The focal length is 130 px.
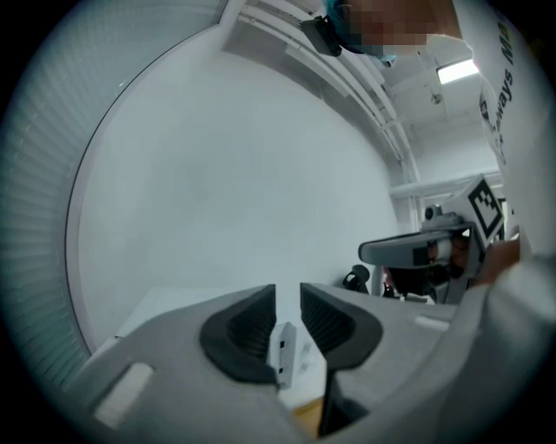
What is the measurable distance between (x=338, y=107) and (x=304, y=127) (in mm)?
1065

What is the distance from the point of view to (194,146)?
17.69 inches

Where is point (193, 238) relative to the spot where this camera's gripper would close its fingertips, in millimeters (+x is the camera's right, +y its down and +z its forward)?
(-336, 14, 326)

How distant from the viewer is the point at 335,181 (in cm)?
101.8

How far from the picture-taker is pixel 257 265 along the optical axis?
586mm

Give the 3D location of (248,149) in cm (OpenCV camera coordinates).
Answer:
(-16.7, -36.4, 60.7)

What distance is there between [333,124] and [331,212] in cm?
102.4

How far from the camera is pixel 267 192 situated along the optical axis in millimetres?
652

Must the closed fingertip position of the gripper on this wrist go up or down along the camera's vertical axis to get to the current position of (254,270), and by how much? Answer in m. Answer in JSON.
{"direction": "down", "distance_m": 0.178}

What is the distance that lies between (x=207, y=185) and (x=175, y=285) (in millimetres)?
409

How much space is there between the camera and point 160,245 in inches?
14.22

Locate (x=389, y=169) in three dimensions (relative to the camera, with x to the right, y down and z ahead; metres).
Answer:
(2.367, -1.127, 2.267)

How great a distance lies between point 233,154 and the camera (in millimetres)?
557

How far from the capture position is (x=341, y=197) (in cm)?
104.8

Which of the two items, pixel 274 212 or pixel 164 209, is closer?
pixel 164 209

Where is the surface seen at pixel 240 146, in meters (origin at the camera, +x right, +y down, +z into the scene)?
(-0.201, -0.366, 0.581)

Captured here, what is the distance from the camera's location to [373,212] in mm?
1440

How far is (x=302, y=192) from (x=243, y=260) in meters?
0.515

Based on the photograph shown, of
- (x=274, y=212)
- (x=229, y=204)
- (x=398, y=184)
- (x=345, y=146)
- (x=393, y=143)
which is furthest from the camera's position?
(x=398, y=184)

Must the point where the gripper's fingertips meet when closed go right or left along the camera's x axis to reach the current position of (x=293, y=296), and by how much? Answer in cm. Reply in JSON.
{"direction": "right", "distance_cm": 6.1}

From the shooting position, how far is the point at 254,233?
23.38 inches

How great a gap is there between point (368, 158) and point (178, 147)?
2.162 metres

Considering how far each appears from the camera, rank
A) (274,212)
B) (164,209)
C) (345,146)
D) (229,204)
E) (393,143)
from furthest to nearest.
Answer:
(393,143) → (345,146) → (274,212) → (229,204) → (164,209)

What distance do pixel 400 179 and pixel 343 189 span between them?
89.37 inches

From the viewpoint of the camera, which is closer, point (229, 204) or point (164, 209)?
point (164, 209)

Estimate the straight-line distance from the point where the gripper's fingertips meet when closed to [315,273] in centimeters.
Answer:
76.6

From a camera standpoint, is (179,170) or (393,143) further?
(393,143)
